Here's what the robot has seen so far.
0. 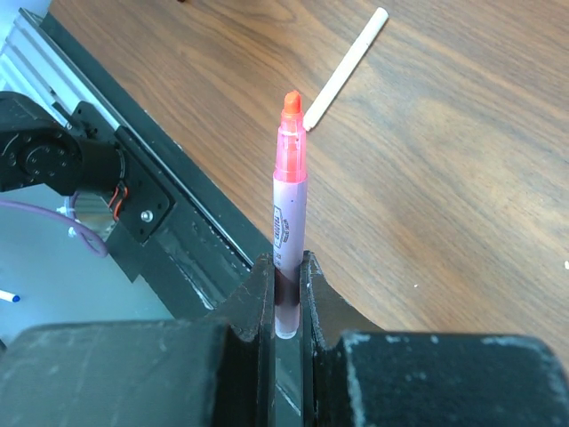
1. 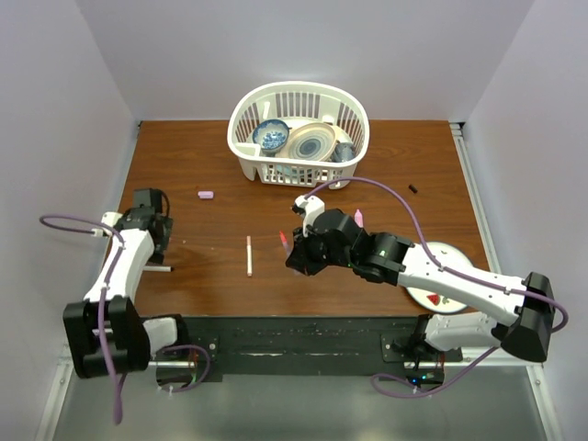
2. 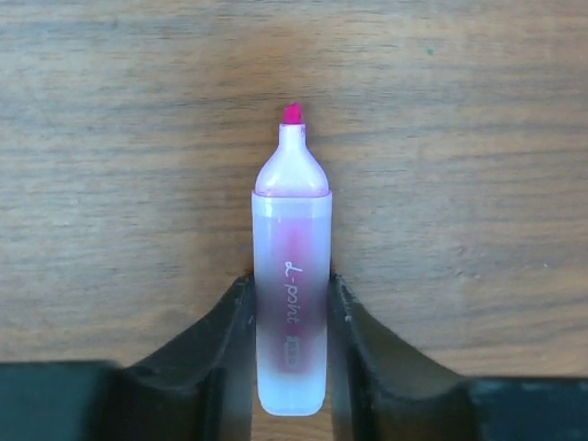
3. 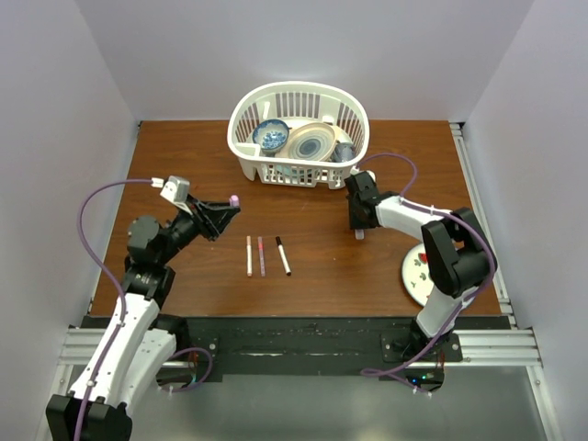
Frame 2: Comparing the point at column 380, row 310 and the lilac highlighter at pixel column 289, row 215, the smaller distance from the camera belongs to the lilac highlighter at pixel column 289, row 215.
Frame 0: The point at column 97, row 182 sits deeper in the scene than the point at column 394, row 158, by 7.3 cm.
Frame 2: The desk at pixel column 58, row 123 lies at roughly 13.3 cm from the camera.
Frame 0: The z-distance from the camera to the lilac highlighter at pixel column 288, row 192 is 10.8 cm.
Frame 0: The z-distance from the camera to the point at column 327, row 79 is 33.1 cm.
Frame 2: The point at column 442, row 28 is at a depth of 13.1 cm.
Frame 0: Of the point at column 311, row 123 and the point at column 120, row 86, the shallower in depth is the point at column 311, row 123.
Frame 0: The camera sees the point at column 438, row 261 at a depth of 29.6 cm.
